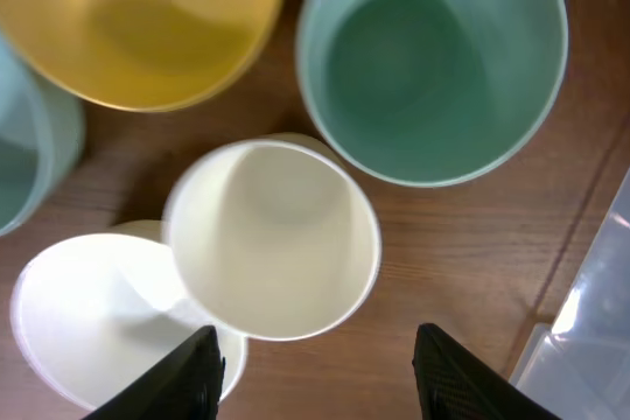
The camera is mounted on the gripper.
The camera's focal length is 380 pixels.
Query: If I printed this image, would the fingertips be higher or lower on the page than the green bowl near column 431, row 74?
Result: Lower.
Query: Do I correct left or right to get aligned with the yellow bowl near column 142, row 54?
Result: Left.
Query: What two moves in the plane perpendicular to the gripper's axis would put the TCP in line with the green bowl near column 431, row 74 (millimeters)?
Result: 54mm to the right, then 51mm up.
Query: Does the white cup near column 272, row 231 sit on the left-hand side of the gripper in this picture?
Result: Yes.
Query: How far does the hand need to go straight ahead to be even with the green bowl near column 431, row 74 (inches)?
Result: 4.9in.
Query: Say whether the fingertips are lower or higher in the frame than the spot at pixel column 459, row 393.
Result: Higher.
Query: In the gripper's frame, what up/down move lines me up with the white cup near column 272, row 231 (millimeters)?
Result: 33mm down.
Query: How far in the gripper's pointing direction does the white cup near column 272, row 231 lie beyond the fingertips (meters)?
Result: 0.117m.
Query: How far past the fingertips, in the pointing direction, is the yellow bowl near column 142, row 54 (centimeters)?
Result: 13.2cm.
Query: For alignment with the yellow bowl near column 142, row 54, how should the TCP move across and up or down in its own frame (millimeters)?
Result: 89mm to the left, then 60mm up.
